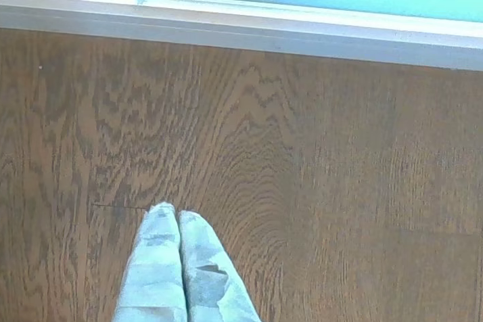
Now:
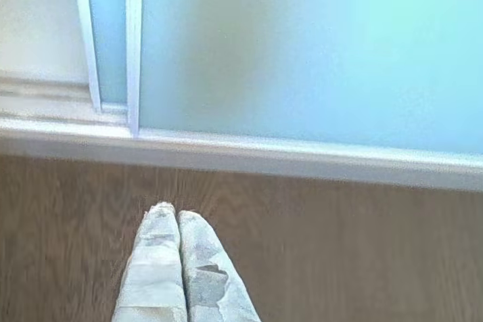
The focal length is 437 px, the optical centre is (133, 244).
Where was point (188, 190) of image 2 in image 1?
[205, 77]
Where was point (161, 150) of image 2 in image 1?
[173, 21]
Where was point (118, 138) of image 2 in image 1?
[115, 4]
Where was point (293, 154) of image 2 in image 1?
[348, 30]
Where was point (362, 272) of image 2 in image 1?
[409, 185]
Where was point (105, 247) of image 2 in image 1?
[101, 151]
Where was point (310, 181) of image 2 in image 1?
[362, 65]
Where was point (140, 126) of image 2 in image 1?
out of view
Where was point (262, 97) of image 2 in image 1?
out of view
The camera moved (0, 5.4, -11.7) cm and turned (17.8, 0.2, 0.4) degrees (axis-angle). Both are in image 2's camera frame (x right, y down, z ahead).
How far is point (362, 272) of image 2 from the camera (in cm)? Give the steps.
Match in image 1: (409, 185)
Lens distortion: small
Without the rotation = (409, 185) rotated by (-17.8, -0.2, -0.4) degrees = (409, 320)
Parallax in y = 320 - 272 = 48 px
Pixels from centre = 320 - 244 = 76 px
Depth = (focal length · move down - pixels from centre · move ahead) / parallax = (437 · 5.4 - 76 · (-11.7)) / 48 = (2359.8 - (-889.2)) / 48 = 3249 / 48 = 67.7 cm
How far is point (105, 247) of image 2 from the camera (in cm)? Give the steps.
Match in image 1: (101, 151)
Lens distortion: small
Without the rotation = (101, 151) rotated by (-17.8, -0.2, -0.4) degrees = (100, 288)
Parallax in y = 288 - 247 = 41 px
Pixels from centre = 288 - 244 = 44 px
Depth = (focal length · move down - pixels from centre · move ahead) / parallax = (437 · 5.4 - 44 · (-11.7)) / 41 = (2359.8 - (-514.8)) / 41 = 2874.6 / 41 = 70.1 cm
